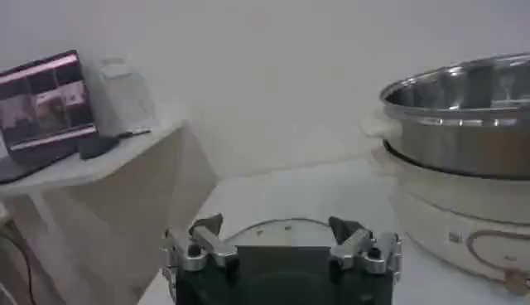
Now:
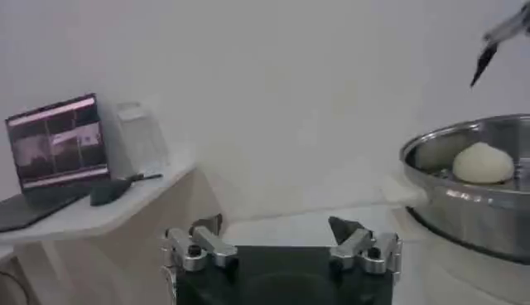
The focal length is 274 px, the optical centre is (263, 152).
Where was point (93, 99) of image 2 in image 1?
[74, 57]
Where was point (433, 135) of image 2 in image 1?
[413, 80]
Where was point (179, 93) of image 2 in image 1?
[164, 48]
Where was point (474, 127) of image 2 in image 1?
[452, 72]
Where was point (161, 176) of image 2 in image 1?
[150, 131]
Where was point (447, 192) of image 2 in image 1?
[420, 120]
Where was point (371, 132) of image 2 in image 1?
[357, 85]
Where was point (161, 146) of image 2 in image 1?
[149, 104]
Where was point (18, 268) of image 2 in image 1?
[13, 230]
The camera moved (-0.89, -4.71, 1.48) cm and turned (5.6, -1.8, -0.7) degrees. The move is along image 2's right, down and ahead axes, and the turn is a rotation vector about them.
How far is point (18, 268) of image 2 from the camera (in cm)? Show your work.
Match in image 1: (13, 230)
Lens distortion: small
Corrected for the turn = (13, 230) rotated by (-5.6, 1.8, 0.7) degrees = (20, 254)
Parallax in y = 254 − 268 = -14 px
Pixels from centre = 254 − 152 = 102 px
Depth = (focal length × move down − pixels from centre × move ahead) ÷ parallax = (274 × (-4.71) − 102 × 1.48) ÷ (-14) = (-1290.54 − 150.96) ÷ (-14) = -1441.5 ÷ (-14) = 103.0 cm
